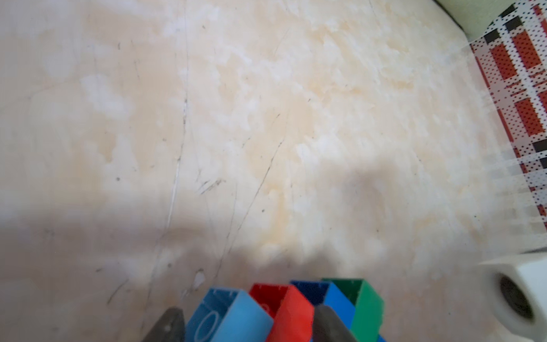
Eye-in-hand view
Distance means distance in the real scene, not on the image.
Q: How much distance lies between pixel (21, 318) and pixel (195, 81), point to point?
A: 126 mm
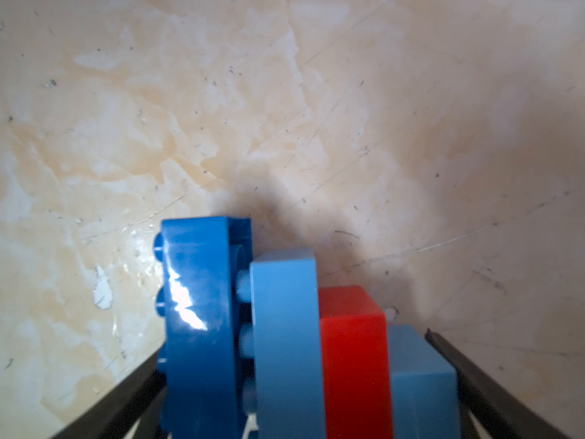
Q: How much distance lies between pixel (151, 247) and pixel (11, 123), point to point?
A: 76 mm
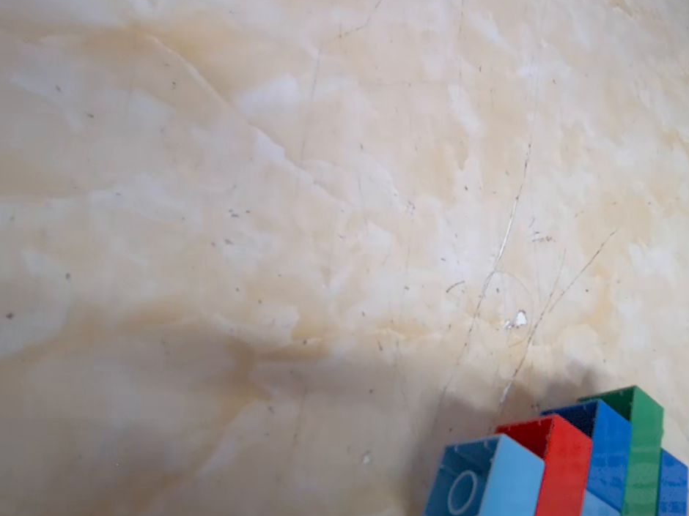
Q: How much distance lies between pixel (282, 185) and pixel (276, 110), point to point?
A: 26 mm
